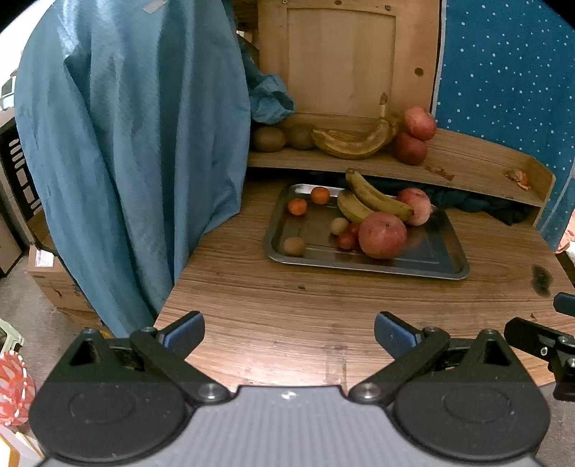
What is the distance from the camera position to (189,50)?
0.255m

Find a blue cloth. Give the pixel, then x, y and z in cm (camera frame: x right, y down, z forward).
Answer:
(125,143), at (-17.7, -11.4, 23.2)

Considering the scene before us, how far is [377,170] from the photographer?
428 millimetres

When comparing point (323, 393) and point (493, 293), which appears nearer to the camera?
point (323, 393)

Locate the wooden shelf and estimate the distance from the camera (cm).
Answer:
(467, 168), 45.4 cm

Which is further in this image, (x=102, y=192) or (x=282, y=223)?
(x=282, y=223)

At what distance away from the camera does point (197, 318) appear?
0.396ft

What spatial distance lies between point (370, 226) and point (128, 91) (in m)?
0.333

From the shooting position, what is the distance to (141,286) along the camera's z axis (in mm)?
354

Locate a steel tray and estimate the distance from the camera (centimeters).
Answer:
(424, 268), 34.1 centimeters

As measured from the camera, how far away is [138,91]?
219 mm

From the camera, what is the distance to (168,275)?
0.340 m

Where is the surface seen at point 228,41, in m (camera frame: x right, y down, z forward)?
(-0.099, -0.336, 0.325)

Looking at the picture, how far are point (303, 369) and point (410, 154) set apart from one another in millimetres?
398

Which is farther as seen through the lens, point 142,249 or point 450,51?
point 450,51

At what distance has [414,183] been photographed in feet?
1.437

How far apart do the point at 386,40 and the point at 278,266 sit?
0.455 meters

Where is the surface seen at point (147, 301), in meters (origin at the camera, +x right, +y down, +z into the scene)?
(-0.219, 0.082, 0.363)

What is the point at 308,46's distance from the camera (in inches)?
15.65

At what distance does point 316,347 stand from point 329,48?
50.0 centimetres
